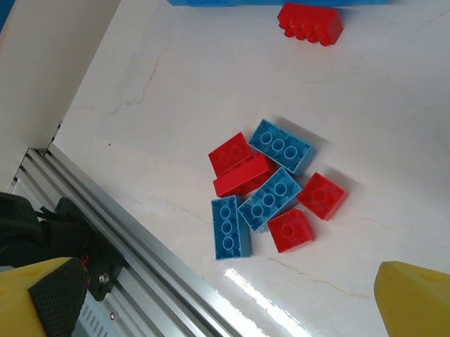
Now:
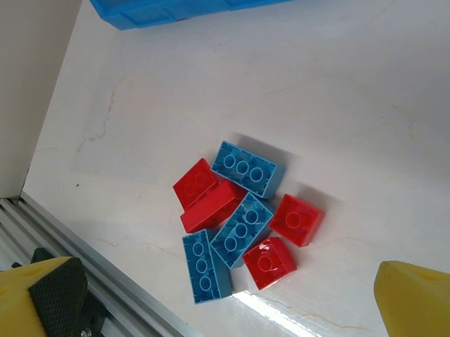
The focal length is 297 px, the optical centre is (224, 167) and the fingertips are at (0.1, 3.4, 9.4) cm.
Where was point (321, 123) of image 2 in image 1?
[356, 116]
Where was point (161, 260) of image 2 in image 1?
[185, 221]
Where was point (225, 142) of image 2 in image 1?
[265, 120]
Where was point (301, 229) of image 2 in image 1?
[324, 205]
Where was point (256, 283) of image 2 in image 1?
[277, 247]
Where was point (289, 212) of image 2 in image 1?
[317, 188]
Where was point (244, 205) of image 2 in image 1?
[275, 178]
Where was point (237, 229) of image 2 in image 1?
[265, 198]
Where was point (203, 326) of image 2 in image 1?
[218, 281]
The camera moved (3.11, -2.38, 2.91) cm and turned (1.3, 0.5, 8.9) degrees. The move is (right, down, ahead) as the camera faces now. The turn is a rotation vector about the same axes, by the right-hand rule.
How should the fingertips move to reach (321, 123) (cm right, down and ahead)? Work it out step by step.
Match in image 1: (356, 116)
Lens distortion: small
Corrected for the turn = (356, 116) rotated by (-1.3, -0.5, -8.9) degrees = (343, 104)
Parallax in x = 343 - 321 = 22 px
Pixels from centre = 343 - 224 = 119 px
Depth = (focal length * move right - pixels from centre * move ahead) / parallax = (297 * 3.11 - 119 * 2.91) / 22 = (923.67 - 346.29) / 22 = 577.38 / 22 = 26.2 cm
Right of the camera = (x - centre x) * depth / focal length = (321 - 224) * 26.2 / 297 = 8.6 cm
Down from the camera = (y - centre y) * depth / focal length = (123 - 167) * 26.2 / 297 = -3.9 cm
From the fingertips = (right, down, depth) - fingertips = (8.6, -3.9, 26.2) - (0.1, 3.4, 9.4) = (8.5, -7.3, 16.8) cm
Would the fingertips close on that exact spot? no
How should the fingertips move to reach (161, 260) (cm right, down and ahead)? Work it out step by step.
Match in image 1: (185, 221)
Lens distortion: small
Corrected for the turn = (185, 221) rotated by (-1.3, -0.5, -8.9) degrees = (192, 234)
Parallax in x = 192 - 161 = 31 px
Pixels from centre = 192 - 224 = -32 px
Depth = (focal length * move right - pixels from centre * move ahead) / parallax = (297 * 3.11 - (-32) * 2.91) / 31 = (923.67 - (-93.12)) / 31 = 1016.79 / 31 = 32.8 cm
Right of the camera = (x - centre x) * depth / focal length = (161 - 224) * 32.8 / 297 = -7.0 cm
Down from the camera = (y - centre y) * depth / focal length = (260 - 167) * 32.8 / 297 = 10.3 cm
From the fingertips = (right, down, depth) - fingertips = (-7.0, 10.3, 32.8) - (0.1, 3.4, 9.4) = (-7.1, 6.9, 23.4) cm
Would the fingertips close on that exact spot? no
